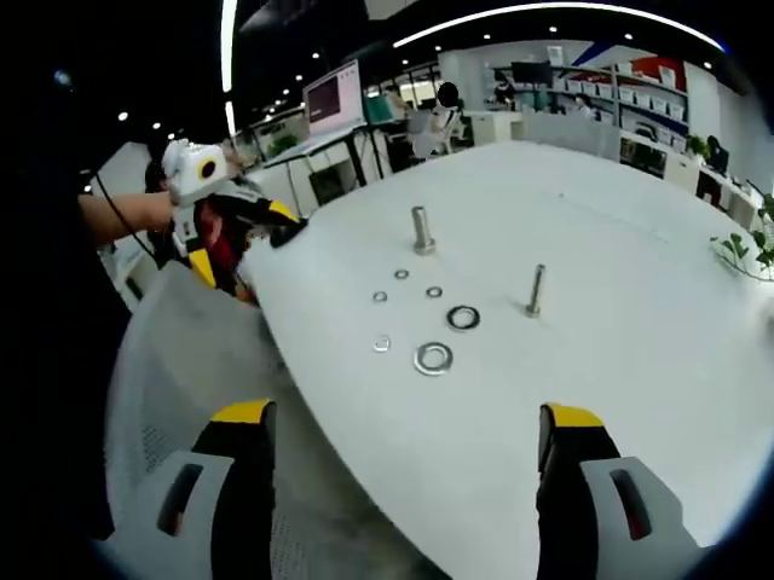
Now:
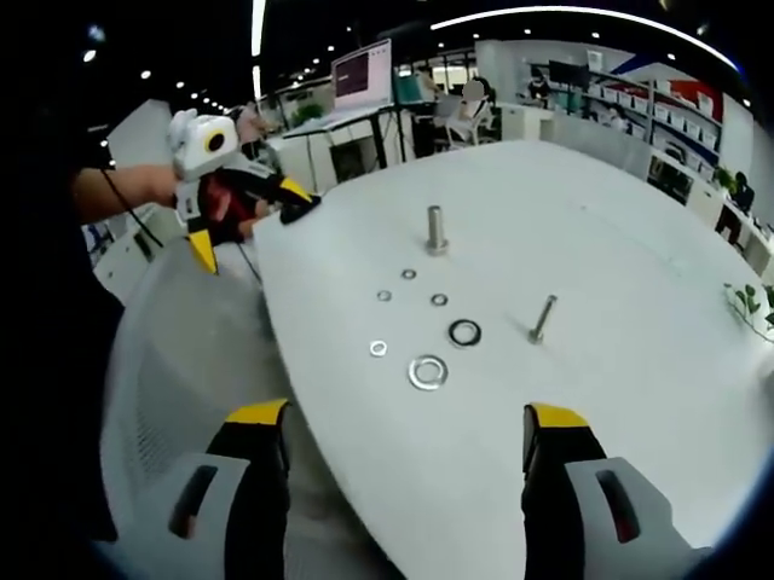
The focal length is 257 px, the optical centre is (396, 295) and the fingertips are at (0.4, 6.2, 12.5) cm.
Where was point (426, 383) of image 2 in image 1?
[432, 369]
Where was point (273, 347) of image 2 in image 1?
[276, 355]
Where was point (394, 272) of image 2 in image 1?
[387, 274]
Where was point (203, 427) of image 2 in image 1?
[196, 429]
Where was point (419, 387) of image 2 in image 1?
[425, 373]
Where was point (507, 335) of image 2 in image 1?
[503, 313]
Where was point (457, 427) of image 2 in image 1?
[468, 408]
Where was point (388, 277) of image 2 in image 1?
[382, 279]
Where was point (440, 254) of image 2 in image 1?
[429, 252]
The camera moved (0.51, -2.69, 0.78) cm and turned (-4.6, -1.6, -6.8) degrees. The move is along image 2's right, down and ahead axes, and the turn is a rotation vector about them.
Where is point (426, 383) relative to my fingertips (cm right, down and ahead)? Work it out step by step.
In image 1: (432, 369)
Lens distortion: small
Corrected for the turn = (432, 369) rotated by (4.6, 1.6, 6.8) degrees = (431, 351)
Shift in y = 351 − 383 = -32 px
Pixels from centre = 351 − 295 = 56 px
Depth = (focal length × move down − pixels from centre × move ahead) / shift = (257 × (-2.69) − 56 × 0.78) / (-32) = (-691.33 − 43.68) / (-32) = -735.01 / (-32) = 23.0 cm
Right of the camera ≈ 2.9 cm
Down from the camera ≈ 8.3 cm
From the fingertips = (right, down, depth) − fingertips = (2.9, 8.3, 23.0) − (0.4, 6.2, 12.5) = (2.5, 2.1, 10.5) cm
If I closed now, would that point be between the fingertips? no
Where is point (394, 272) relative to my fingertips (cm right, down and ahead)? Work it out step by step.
In image 1: (387, 274)
Lens distortion: small
Corrected for the turn = (387, 274) rotated by (4.6, 1.6, 6.8) degrees = (398, 253)
Shift in y = 253 − 272 = -19 px
Pixels from centre = 253 − 295 = -42 px
Depth = (focal length × move down − pixels from centre × move ahead) / shift = (257 × (-2.69) − (-42) × 0.78) / (-19) = (-691.33 − (-32.76)) / (-19) = -658.57 / (-19) = 34.7 cm
Right of the camera = (x − centre x) × depth / focal length = (394 − 396) × 34.7 / 257 = -0.3 cm
Down from the camera = (y − centre y) × depth / focal length = (272 − 295) × 34.7 / 257 = -3.1 cm
From the fingertips = (right, down, depth) − fingertips = (-0.3, -3.1, 34.7) − (0.4, 6.2, 12.5) = (-0.7, -9.3, 22.2) cm
If I closed now, would that point be between the fingertips? no
